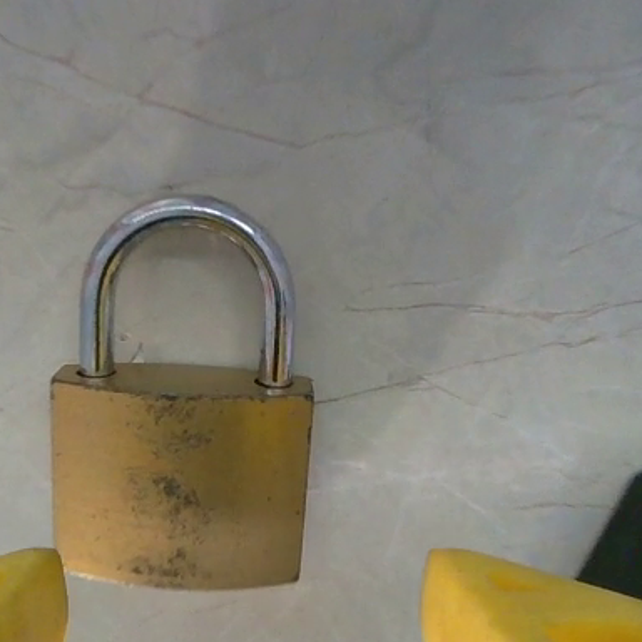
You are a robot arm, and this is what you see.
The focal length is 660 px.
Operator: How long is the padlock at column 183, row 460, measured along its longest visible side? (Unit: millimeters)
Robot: 71mm
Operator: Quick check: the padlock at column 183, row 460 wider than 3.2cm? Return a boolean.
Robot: true
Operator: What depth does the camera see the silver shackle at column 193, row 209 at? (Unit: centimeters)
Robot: 12cm
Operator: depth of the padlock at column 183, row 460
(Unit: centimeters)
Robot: 11cm
